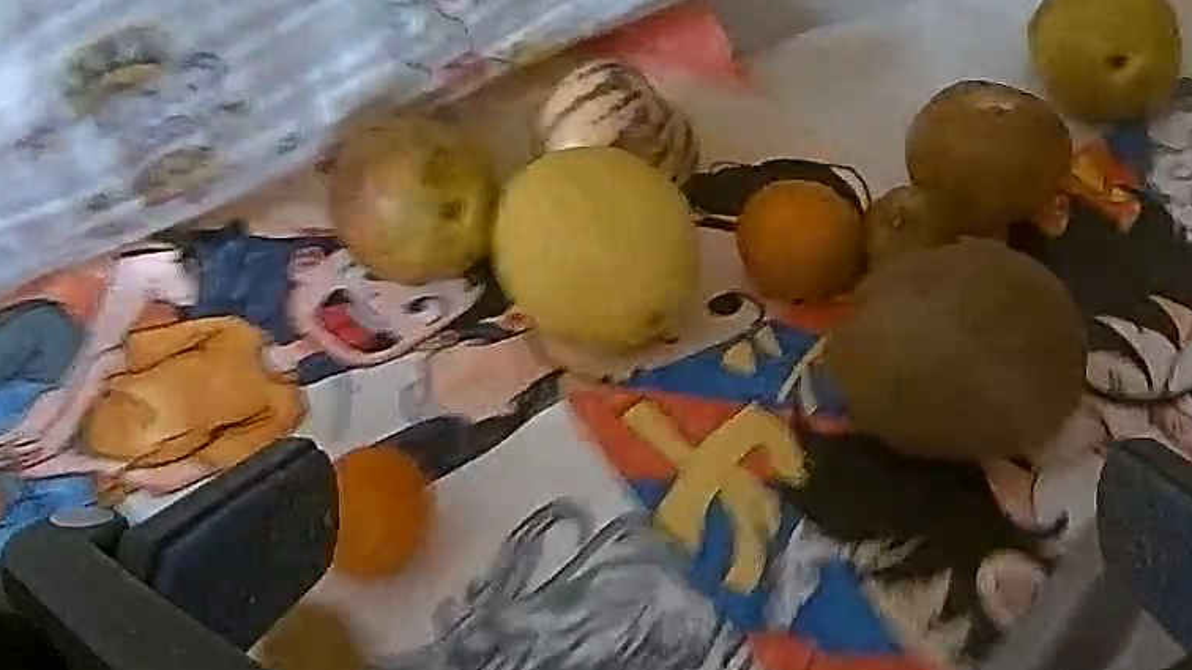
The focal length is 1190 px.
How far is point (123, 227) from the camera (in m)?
0.34
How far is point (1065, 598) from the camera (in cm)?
24.2
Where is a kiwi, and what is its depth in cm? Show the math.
Location: (961, 349)
Edges: (825, 350), (1085, 350)
Size in the image = 1085 − 825 = 260 px
Real size ≈ 6.5 cm
Depth = focal length × real size ÷ size in the image = 1190 × 6.5 ÷ 260 = 29.8 cm
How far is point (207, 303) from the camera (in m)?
0.36
